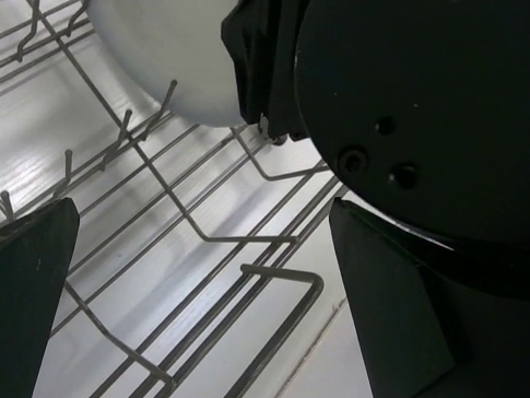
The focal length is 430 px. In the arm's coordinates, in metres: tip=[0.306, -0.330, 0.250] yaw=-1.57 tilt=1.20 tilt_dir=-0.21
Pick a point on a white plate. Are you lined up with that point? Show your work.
White plate: pixel (156, 1)
Spot straight below the gripper: (77, 247)
Gap right in the picture ≈ 0.016 m
Gap up in the picture ≈ 0.155 m
Picture right, in the arm's axes = (cos(yaw), sin(yaw)) = (cos(-1.57), sin(-1.57)) = (0.001, -1.000)
Picture up, in the arm's axes = (-sin(yaw), cos(yaw)) = (1.000, 0.001)
Move = gap right × picture right + gap up × picture up = 0.016 × (0.001, -1.000) + 0.155 × (1.000, 0.001) = (0.155, -0.016) m
New position = tip + move = (0.306, -0.330) + (0.155, -0.016) = (0.461, -0.346) m
Length of the move = √(0.155² + (-0.016)²) = 0.156 m
Lined up (within 0.02 m)? 0.156 ≥ 0.02, so no
